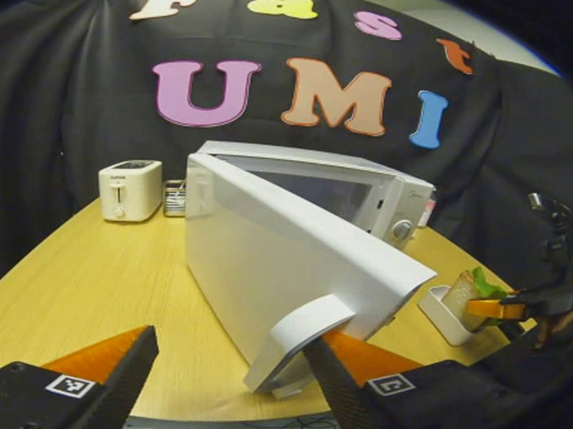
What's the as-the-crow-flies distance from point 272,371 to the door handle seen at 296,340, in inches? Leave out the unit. 2.0
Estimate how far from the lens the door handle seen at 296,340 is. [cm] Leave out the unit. 13.1
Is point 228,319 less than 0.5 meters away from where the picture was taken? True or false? true
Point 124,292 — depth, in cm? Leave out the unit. 33.8
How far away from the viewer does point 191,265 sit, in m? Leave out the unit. 0.400
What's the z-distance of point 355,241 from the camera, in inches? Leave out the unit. 5.9
